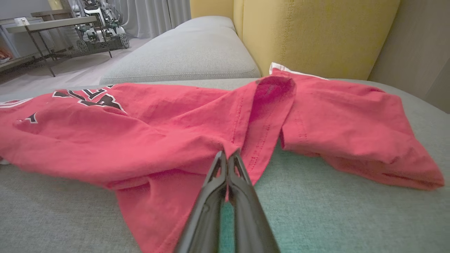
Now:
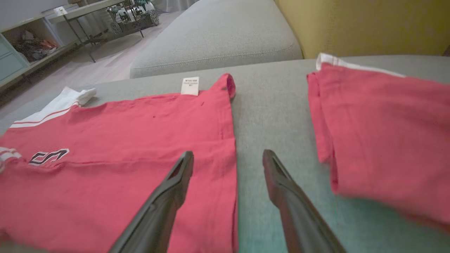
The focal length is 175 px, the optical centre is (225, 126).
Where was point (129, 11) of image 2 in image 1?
[99, 32]
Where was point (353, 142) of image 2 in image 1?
[293, 112]
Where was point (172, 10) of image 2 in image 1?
[143, 36]
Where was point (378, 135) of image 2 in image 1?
[310, 109]
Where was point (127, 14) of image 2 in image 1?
[96, 34]
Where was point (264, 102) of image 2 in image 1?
hidden
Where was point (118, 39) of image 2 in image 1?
[83, 57]
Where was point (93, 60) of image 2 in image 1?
[53, 74]
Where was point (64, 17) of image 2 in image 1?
[25, 27]
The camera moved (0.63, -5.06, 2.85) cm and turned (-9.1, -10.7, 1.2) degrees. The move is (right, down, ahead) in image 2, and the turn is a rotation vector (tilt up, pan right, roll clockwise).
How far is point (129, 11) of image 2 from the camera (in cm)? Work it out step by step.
In image 1: (99, 32)
Lens distortion: small
Without the rotation = (99, 32) rotated by (9.1, 10.7, -1.2) degrees = (132, 9)
Parallax in x = 132 - 129 = 3 px, too small to triangulate
Depth ≈ 236.3 cm
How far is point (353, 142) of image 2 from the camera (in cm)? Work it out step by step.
In image 1: (293, 112)
Lens distortion: small
Without the rotation = (293, 112) rotated by (9.1, 10.7, -1.2) degrees = (336, 78)
Parallax in y = 78 - 142 = -64 px
Pixels from centre = 78 - 126 = -48 px
Depth = (focal length × move down - pixels from centre × move ahead) / parallax = (175 × (-5.06) - (-48) × 2.85) / (-64) = (-885.5 - (-136.8)) / (-64) = -748.7 / (-64) = 11.7 cm
